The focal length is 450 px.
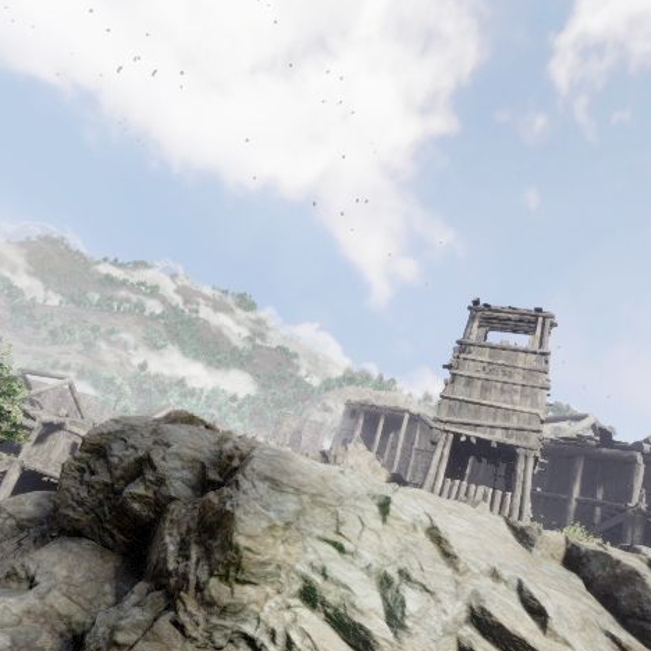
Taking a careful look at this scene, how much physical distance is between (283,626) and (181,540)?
9.68 feet

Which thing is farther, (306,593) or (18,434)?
(18,434)

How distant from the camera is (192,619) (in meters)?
6.82

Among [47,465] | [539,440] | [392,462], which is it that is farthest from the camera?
[392,462]

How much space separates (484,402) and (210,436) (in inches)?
394

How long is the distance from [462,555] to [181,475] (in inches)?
289

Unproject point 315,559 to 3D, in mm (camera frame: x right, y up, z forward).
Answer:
(-188, -4320, 7674)

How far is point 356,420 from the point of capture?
40.0 m

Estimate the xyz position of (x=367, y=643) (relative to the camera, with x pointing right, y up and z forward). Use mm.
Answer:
(689, -5182, 6671)

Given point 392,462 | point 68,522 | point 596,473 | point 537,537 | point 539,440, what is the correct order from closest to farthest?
point 537,537
point 68,522
point 539,440
point 596,473
point 392,462

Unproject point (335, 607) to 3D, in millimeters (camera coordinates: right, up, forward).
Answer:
(180, -4834, 7078)

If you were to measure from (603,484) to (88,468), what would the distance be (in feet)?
71.3

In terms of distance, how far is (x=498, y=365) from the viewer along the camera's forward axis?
17.2 m

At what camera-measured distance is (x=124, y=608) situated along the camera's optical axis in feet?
25.5

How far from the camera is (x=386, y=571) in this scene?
7.53 meters

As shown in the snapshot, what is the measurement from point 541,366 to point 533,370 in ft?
1.20

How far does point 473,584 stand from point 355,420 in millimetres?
32939

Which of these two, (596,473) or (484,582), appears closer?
(484,582)

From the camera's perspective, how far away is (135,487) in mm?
11409

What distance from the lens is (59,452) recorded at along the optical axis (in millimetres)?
27961

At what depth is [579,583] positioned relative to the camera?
859 centimetres

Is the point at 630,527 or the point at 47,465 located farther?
the point at 47,465

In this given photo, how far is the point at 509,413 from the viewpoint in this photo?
52.9ft
